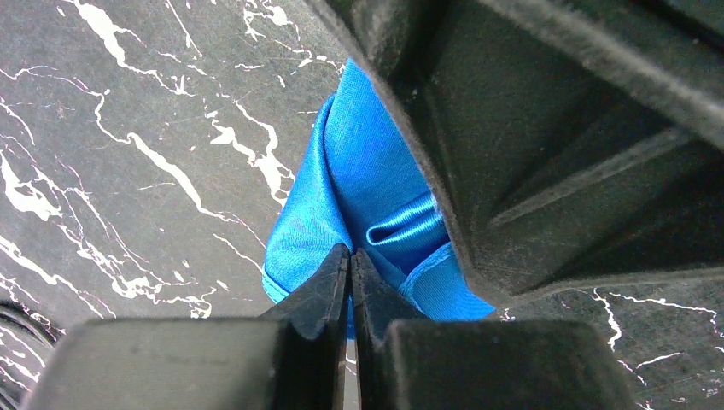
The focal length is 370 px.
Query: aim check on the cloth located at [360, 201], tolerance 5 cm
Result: Yes.
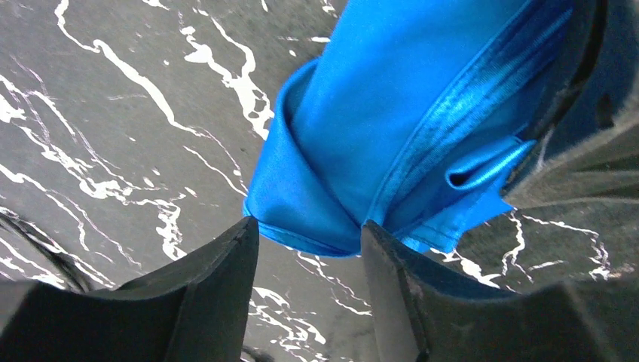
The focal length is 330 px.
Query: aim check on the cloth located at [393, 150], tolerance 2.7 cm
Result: No.
